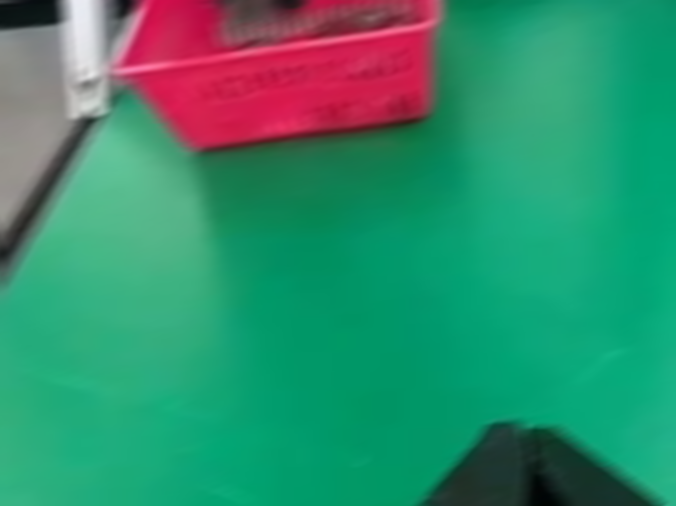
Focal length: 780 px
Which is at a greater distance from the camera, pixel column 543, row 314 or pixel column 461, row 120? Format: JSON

{"answer": "pixel column 461, row 120"}

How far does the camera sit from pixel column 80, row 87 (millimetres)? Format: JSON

{"answer_mm": 478}

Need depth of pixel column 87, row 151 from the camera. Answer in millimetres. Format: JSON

{"answer_mm": 453}

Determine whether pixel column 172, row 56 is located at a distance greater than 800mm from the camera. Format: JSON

{"answer": false}

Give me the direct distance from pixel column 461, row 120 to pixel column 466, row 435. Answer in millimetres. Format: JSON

{"answer_mm": 185}

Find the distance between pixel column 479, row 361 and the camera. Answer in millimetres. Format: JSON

{"answer_mm": 285}

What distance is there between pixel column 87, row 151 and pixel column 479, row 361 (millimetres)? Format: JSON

{"answer_mm": 269}

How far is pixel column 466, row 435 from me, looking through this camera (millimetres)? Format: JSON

{"answer_mm": 264}

